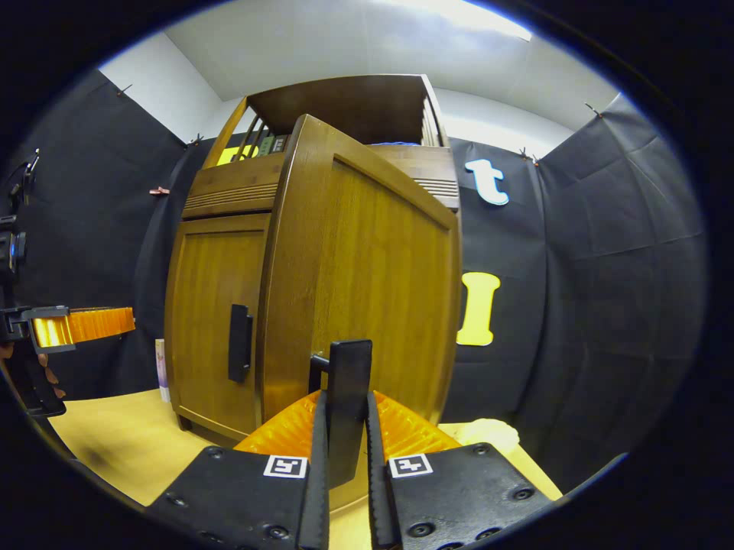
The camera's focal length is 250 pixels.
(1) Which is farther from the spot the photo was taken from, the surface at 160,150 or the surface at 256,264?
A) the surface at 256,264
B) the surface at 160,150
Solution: B) the surface at 160,150
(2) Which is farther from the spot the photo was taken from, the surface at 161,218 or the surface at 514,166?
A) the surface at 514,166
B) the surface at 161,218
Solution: A) the surface at 514,166
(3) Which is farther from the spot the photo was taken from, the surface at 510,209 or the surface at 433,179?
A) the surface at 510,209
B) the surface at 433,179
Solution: A) the surface at 510,209
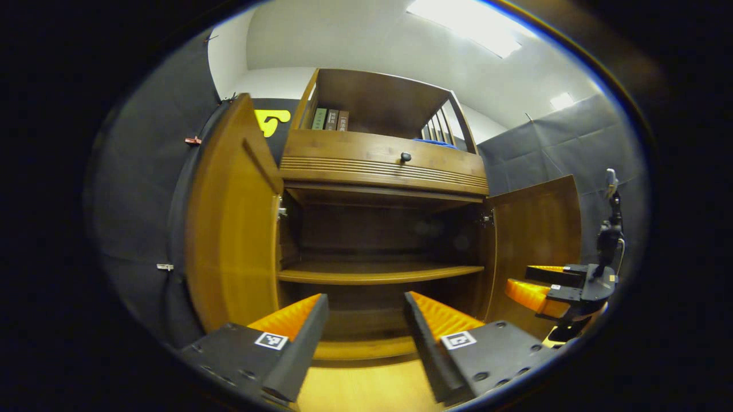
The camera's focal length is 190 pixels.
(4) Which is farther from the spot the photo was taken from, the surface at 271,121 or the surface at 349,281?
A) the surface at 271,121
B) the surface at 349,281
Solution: A) the surface at 271,121
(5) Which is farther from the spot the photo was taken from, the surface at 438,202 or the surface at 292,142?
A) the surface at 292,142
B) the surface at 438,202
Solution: B) the surface at 438,202
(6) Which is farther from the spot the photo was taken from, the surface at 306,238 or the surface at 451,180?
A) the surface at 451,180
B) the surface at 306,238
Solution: B) the surface at 306,238
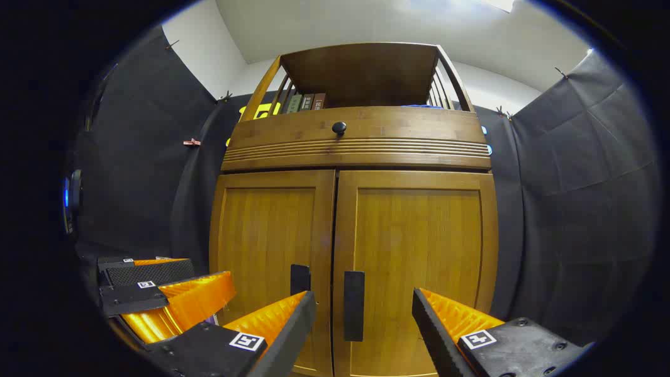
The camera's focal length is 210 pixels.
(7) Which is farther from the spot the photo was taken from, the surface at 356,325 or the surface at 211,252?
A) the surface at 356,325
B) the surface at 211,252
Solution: B) the surface at 211,252
